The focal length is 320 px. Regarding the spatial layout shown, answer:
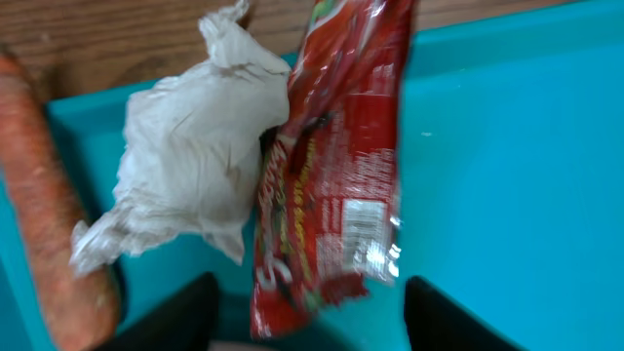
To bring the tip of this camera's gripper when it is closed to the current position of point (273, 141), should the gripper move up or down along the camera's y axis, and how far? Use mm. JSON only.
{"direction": "up", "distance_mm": 45}

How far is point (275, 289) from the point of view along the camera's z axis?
0.111 meters

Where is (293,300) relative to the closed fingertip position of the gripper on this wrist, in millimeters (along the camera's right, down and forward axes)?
(-6, 10, 17)

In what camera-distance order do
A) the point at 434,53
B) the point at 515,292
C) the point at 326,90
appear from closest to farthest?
the point at 326,90 → the point at 434,53 → the point at 515,292

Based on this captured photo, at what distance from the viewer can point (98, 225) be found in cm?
10.6

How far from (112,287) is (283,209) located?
93 millimetres

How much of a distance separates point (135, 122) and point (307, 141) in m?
0.054

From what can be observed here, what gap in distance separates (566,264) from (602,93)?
3.02 inches

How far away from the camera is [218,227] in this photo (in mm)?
112

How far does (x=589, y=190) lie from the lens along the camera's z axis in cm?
13.8

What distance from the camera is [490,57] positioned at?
0.420ft

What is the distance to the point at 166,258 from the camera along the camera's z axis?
0.486 ft

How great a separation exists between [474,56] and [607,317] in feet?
0.452

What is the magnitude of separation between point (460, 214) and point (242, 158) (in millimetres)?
100

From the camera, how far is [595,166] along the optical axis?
13.6 cm

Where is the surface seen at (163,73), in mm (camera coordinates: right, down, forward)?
(-65, -45, 137)

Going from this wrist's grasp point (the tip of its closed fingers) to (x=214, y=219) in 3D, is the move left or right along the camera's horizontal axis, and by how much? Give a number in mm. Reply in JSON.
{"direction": "left", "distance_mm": 33}

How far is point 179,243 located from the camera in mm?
146

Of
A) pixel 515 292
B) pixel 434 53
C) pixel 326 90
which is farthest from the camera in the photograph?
pixel 515 292

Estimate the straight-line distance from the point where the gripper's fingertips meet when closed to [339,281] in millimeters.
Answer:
24

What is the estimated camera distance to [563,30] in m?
0.122

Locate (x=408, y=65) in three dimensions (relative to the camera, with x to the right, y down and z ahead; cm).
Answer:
(3.8, -4.5, 12.7)

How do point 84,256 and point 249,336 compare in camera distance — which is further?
point 249,336

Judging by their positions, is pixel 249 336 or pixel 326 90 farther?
pixel 249 336

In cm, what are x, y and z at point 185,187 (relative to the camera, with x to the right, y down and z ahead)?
(-4.2, 0.4, 10.4)

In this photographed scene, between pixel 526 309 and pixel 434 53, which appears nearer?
pixel 434 53

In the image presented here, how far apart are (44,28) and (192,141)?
0.339ft
